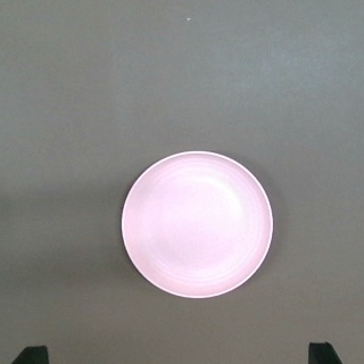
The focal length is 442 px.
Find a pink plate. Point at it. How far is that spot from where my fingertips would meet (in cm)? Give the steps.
Where the fingertips would meet: pixel (179, 353), depth ≈ 16.4 cm
Pink plate: pixel (198, 227), depth ≈ 59.1 cm
Forward = object depth - fingertip depth = 59.1 - 16.4 = 42.7 cm
Right of the fingertips ≈ -0.3 cm
Down from the fingertips ≈ -1.4 cm
Distance = √(forward² + right² + down²) = √(42.7² + (-0.3)² + (-1.4)²) = 42.7 cm
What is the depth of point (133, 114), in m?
0.58
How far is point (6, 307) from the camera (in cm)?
62.1
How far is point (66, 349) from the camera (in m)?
0.63
